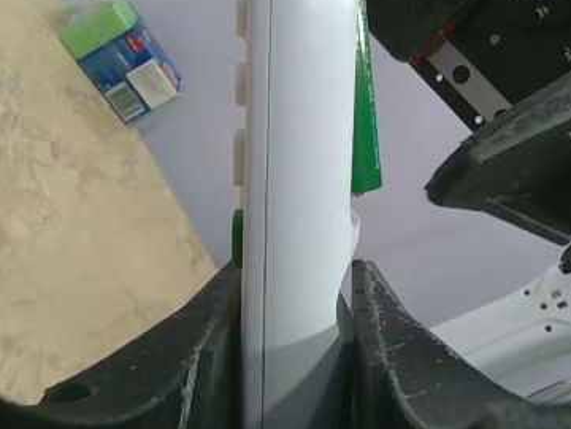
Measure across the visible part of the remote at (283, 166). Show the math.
Physical size ≈ 1.7 cm
Edges: (245, 165), (351, 169)
Size in the image = sqrt((351 - 245)^2 + (169 - 165)^2) = 106 px
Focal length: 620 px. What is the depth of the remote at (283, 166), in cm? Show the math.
Depth = focal length * physical size / size in the image = 620 * 1.7 / 106 = 9.9 cm
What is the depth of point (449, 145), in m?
0.78
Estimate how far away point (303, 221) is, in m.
0.10
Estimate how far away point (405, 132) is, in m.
0.78
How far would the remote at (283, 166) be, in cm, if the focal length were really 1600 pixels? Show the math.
Depth = focal length * physical size / size in the image = 1600 * 1.7 / 106 = 25.7 cm
